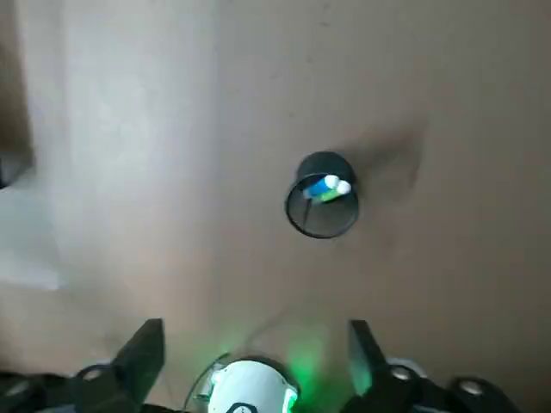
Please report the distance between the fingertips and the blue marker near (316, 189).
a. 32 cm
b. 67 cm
a
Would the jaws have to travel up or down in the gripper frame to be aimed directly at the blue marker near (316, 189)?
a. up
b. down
a
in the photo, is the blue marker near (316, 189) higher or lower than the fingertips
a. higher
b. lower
a
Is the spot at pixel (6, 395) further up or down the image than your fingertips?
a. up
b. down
b
